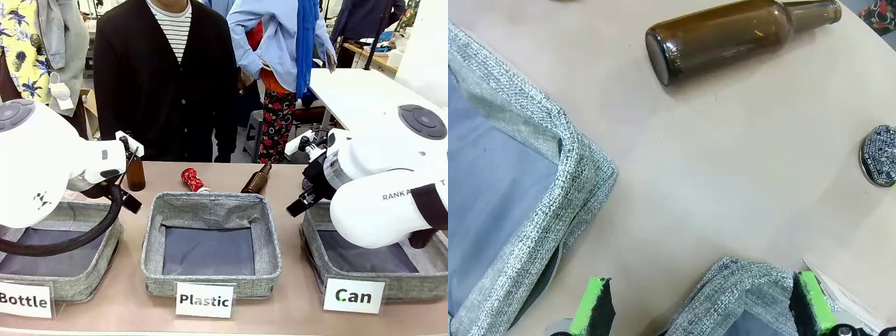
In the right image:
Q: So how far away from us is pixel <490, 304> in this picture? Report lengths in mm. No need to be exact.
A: 154 mm
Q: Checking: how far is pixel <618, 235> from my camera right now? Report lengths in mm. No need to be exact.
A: 261 mm
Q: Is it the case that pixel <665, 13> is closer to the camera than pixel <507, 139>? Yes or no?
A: no
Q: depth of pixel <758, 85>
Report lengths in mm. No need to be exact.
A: 297 mm
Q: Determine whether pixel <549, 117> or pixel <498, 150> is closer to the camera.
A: pixel <549, 117>
